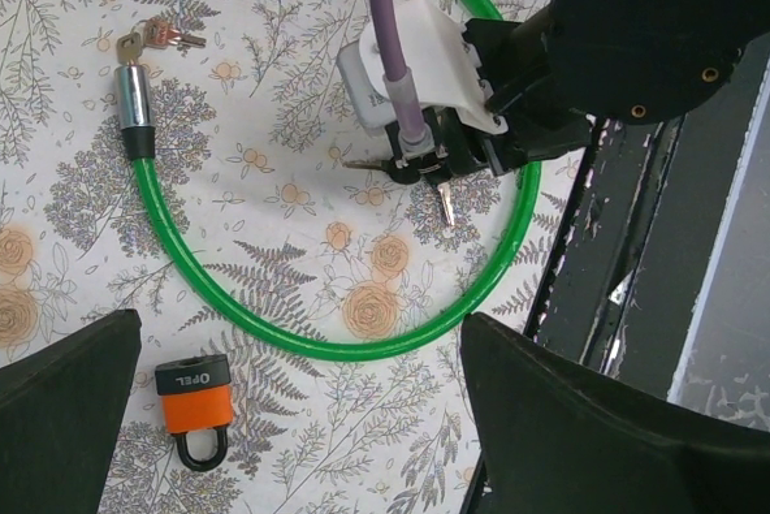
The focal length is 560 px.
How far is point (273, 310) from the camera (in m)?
0.379
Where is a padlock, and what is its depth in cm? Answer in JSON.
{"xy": [193, 380], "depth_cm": 34.4}
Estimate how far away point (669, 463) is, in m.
0.064
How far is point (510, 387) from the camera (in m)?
0.113
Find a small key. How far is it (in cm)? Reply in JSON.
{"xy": [161, 35], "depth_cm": 37.1}
